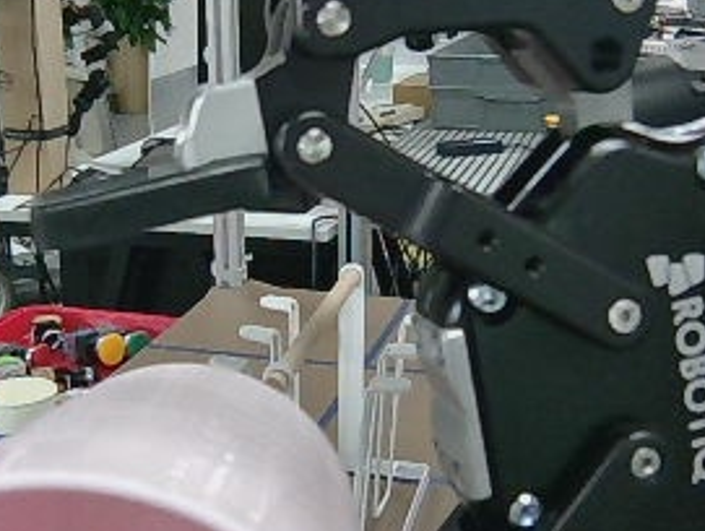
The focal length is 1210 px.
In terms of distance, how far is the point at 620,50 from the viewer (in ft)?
0.649

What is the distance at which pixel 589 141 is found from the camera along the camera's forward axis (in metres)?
0.200

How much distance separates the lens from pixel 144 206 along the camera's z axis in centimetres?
18.3

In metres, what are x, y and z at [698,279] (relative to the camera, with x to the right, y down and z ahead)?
(0.057, 0.002, 0.201)

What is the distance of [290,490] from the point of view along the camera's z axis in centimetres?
15.8

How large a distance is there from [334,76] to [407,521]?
761mm

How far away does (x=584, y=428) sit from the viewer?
0.201 metres

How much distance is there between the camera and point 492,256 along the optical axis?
18.9cm

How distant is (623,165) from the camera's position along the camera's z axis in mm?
197

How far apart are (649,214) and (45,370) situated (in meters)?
1.216

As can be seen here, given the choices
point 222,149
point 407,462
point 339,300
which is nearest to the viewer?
point 222,149

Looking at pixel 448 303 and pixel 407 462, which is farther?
pixel 407 462

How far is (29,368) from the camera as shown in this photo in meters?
1.360

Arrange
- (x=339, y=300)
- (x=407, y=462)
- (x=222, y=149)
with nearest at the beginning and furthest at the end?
1. (x=222, y=149)
2. (x=339, y=300)
3. (x=407, y=462)

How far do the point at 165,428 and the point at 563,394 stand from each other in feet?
0.230

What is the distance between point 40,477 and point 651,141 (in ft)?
0.376

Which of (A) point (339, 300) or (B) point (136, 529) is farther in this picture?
(A) point (339, 300)

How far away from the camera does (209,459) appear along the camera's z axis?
0.151 metres

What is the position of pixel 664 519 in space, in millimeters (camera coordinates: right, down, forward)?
(52, 43, 205)

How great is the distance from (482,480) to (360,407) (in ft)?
2.496

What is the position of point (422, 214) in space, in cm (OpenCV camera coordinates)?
(1.1, -0.8, 18.7)

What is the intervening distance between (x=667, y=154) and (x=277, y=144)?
65 millimetres
